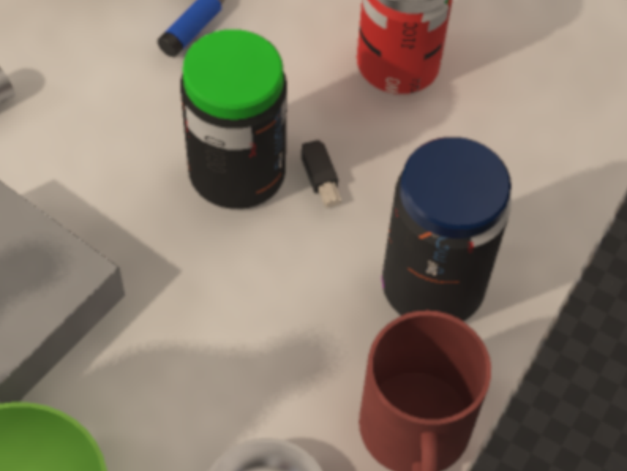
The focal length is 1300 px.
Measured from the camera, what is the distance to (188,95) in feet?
2.783

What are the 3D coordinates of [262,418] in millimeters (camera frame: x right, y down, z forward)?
(-33, 119, 856)

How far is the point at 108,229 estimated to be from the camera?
3.036ft

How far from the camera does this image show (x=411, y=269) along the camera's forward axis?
83.3 cm

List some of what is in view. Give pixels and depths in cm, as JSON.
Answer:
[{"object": "jar", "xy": [446, 228], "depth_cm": 78.0}]

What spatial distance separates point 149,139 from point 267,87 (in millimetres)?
157

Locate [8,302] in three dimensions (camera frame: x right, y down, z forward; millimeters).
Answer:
(-194, 43, 849)

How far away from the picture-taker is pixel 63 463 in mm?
829

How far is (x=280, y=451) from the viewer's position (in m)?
0.827

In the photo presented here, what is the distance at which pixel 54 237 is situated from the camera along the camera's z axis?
2.867 feet

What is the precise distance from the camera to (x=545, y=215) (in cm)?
94.2

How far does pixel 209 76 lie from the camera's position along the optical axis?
84.2 centimetres
